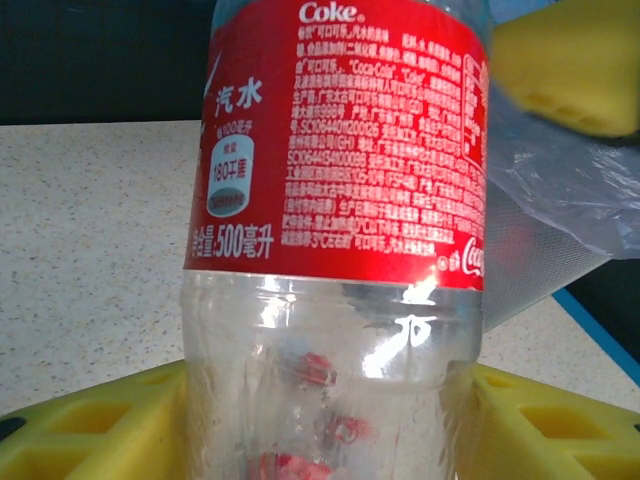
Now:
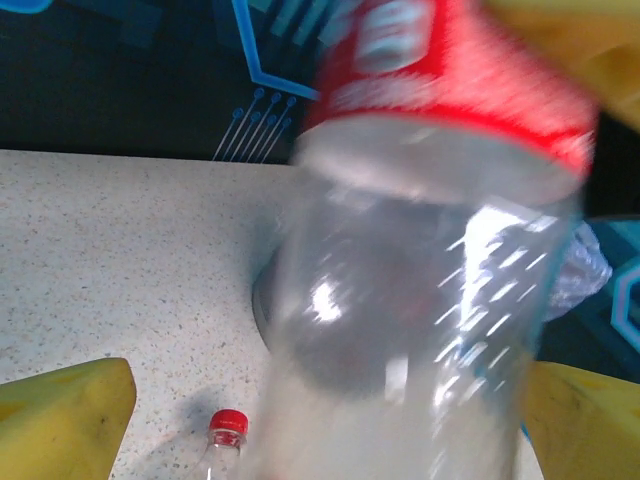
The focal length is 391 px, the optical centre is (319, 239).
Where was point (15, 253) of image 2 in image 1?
[112, 215]
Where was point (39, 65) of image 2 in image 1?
[113, 36]
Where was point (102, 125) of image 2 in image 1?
[175, 90]
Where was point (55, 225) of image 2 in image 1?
[143, 188]
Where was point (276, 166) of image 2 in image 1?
hidden
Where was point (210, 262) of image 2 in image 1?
hidden
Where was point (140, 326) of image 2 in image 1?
hidden
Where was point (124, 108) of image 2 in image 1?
[193, 70]
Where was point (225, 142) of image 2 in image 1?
hidden
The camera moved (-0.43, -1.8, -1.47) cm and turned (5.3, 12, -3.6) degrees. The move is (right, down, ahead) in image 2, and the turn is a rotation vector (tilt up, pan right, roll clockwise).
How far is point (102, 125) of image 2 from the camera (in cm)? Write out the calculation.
Match in image 1: (175, 90)
Lens distortion: small
Corrected for the turn = (175, 90) rotated by (-5.3, -12, 3.6) degrees = (89, 105)
Shift in y = 105 - 125 = -20 px
Pixels from centre = 105 - 239 = -134 px
Depth = (focal length · move down - pixels from centre · move ahead) / shift = (391 · (-1.8) - (-134) · (-1.47)) / (-20) = (-703.8 - 196.98) / (-20) = -900.78 / (-20) = 45.0 cm
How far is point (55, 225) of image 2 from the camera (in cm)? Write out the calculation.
Match in image 1: (143, 188)
Lens distortion: small
Corrected for the turn = (143, 188) rotated by (-5.3, -12, 3.6) degrees = (38, 205)
Shift in y = 205 - 225 = -20 px
Pixels from centre = 205 - 239 = -34 px
Depth = (focal length · move down - pixels from centre · move ahead) / shift = (391 · (-1.8) - (-34) · (-1.47)) / (-20) = (-703.8 - 49.98) / (-20) = -753.78 / (-20) = 37.7 cm
